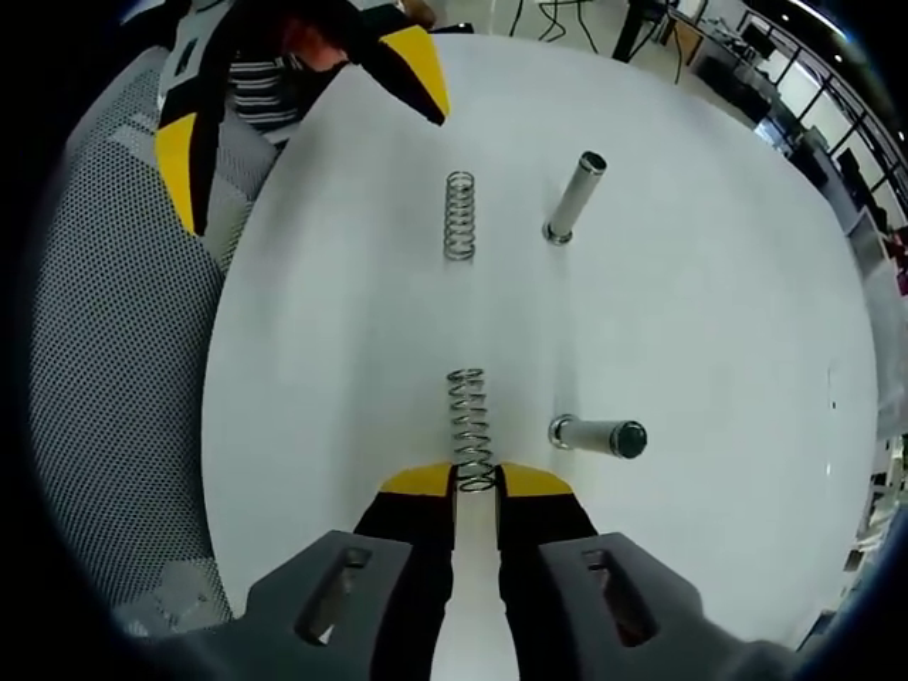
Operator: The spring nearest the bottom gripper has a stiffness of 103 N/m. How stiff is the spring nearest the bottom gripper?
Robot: 103 N/m
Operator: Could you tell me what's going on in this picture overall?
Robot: A wide-angle view looks down on a white table with a few metal parts on it, including coil springs and pins. Black and yellow gripper fingers reach in from the bottom and the top left. Around the table there is grey mesh material and a cluttered room that looks like a workspace.
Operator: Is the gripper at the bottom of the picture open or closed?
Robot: It is mostly closed, with its yellow tips on either side of a spring.
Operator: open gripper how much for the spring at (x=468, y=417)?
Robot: Roughly 0.017 m.
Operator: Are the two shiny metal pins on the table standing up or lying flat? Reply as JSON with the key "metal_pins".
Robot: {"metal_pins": "standing upright"}
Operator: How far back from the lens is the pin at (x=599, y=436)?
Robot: Roughly 0.083 m.
